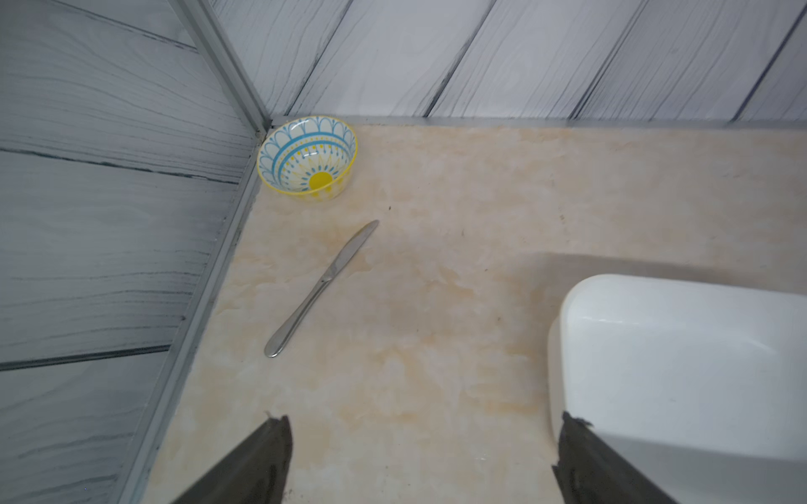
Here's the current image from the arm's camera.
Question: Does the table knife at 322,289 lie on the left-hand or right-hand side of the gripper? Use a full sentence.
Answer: Aligning the TCP with the table knife at 322,289 requires a shift to the left.

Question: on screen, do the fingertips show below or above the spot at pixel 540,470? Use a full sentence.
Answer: In the frame, the fingertips are above the spot at pixel 540,470.

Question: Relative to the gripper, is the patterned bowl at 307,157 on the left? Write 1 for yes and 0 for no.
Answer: 1

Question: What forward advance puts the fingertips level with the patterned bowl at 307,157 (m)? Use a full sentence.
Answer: The forward offset of the patterned bowl at 307,157 from the gripper's fingertips along the tool axis is 0.355 m.

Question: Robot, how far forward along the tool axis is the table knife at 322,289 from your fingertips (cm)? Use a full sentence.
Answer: The approach depth from the fingertips to the table knife at 322,289 is about 20.7 cm.

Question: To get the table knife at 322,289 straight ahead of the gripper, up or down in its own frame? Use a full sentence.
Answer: To aim directly at the table knife at 322,289, the end effector must shift, in its own frame, down.

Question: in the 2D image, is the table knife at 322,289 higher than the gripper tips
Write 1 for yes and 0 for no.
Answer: 1.

